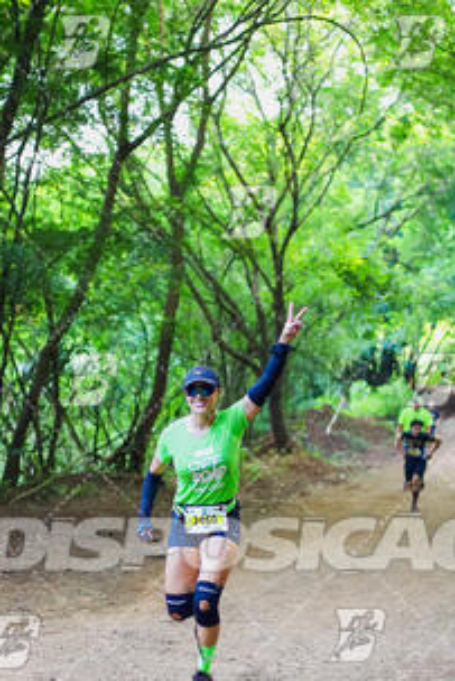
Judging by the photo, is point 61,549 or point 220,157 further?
point 220,157

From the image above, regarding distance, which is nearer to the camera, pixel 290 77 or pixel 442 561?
pixel 442 561

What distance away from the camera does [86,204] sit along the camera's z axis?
18588 mm

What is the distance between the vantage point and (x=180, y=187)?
20377 millimetres

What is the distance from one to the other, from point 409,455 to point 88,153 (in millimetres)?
7050

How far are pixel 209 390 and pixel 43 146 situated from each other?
30.0 ft

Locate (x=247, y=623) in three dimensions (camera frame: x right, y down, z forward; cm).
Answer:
(19, 263, 1048)

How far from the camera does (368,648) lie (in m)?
9.31

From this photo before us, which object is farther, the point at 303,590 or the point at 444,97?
the point at 444,97

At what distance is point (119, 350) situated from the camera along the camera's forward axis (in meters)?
22.6

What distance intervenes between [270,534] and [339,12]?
32.4ft

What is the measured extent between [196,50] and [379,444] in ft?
69.9

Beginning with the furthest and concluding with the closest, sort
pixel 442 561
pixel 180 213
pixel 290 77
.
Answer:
1. pixel 290 77
2. pixel 180 213
3. pixel 442 561

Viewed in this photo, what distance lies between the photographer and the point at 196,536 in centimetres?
771

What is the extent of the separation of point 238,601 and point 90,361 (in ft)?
36.3

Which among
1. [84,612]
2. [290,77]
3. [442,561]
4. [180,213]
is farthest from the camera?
[290,77]

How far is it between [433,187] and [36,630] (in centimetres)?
1970

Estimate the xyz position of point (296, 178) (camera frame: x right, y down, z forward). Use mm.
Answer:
(1475, -3426, 24599)

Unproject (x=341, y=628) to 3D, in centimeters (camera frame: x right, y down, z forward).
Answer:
(103, 259, 1016)

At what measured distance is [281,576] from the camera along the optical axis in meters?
13.3

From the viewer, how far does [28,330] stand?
800 inches

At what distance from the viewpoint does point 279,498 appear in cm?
2129

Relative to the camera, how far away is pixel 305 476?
24.6 m
